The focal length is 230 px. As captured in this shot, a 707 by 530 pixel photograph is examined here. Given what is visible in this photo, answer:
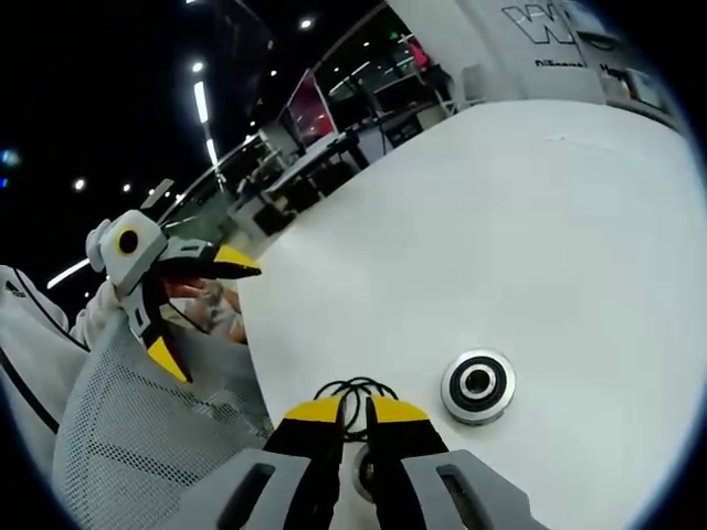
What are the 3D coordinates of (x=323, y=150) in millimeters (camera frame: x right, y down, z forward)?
(-91, -355, 556)

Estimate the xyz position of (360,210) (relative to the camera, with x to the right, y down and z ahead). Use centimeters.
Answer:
(0.7, -12.3, 38.7)

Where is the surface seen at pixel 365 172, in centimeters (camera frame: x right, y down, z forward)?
(2.2, -28.9, 57.0)

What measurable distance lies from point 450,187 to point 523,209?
0.414 ft

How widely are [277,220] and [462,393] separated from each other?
4.076 m

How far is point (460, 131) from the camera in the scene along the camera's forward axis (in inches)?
18.98

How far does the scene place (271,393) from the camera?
19.6 centimetres

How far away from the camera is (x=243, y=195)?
11.523 ft

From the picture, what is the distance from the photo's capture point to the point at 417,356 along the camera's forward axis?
0.154 metres

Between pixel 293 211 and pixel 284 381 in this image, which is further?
pixel 293 211

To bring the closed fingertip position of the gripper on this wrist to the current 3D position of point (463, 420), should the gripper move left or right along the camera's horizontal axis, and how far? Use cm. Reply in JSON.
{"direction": "right", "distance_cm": 5.0}

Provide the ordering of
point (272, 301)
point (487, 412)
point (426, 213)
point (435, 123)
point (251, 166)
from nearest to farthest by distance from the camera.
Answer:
point (487, 412), point (426, 213), point (272, 301), point (435, 123), point (251, 166)

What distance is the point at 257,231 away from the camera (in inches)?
147.27

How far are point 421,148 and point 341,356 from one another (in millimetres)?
537

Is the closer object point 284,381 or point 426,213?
point 284,381

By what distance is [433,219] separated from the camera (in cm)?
25.9

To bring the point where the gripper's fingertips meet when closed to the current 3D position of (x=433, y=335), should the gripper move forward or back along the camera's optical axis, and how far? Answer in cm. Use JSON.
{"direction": "forward", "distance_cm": 3.3}

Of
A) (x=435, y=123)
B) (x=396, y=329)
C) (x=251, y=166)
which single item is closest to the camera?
(x=396, y=329)

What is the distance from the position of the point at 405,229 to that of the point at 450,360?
0.178 m

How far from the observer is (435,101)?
180.5 centimetres

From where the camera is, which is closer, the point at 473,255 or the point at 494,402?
the point at 494,402

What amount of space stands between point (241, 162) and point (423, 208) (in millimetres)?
4429

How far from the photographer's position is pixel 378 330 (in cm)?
18.8

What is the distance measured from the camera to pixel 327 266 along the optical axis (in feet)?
1.008

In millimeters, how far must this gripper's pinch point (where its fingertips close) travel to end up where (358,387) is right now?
34

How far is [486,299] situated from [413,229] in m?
0.138

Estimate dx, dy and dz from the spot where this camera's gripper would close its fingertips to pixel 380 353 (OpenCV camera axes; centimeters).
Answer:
(1.4, -0.7, 4.6)
